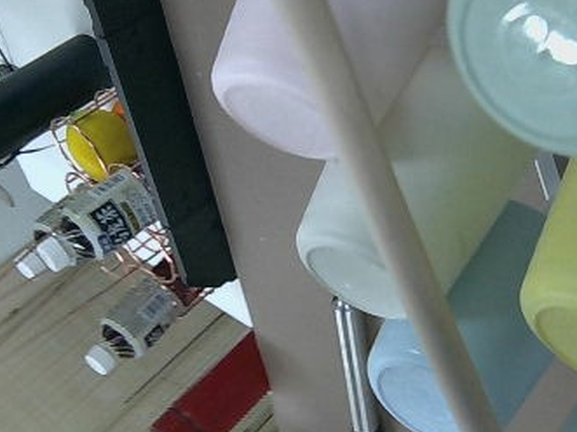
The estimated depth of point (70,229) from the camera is 75 cm.
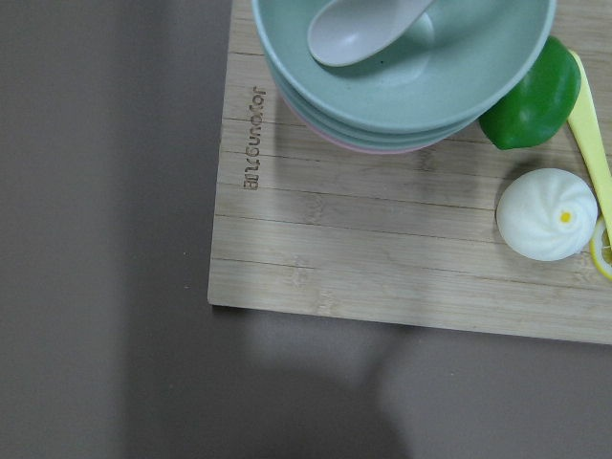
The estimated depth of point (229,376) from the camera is 33 cm.
